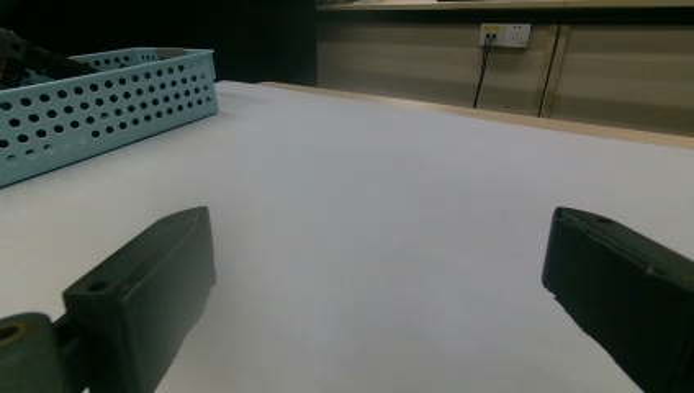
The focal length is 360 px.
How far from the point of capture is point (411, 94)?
1.58 m

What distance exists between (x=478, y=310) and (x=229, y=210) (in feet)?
0.65

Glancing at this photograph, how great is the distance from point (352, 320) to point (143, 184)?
0.832ft

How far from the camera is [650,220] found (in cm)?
24.4

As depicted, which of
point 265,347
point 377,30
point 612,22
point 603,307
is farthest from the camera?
point 377,30

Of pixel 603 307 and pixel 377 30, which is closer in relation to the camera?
pixel 603 307

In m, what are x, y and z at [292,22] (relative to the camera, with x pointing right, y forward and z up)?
(-0.196, 1.280, 0.628)

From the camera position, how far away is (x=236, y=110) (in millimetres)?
508

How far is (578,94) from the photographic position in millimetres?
1262

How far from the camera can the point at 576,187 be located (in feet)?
0.93

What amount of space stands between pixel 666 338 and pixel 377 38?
1.64 metres

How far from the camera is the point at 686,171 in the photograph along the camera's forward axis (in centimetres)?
29.7

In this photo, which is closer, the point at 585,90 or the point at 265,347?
the point at 265,347

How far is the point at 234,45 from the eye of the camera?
107.0 centimetres

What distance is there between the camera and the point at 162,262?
0.07m

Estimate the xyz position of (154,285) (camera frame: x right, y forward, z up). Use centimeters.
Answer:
(-3.4, 6.3, -1.6)

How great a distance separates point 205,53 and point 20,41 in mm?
182

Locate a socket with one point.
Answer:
(506, 33)
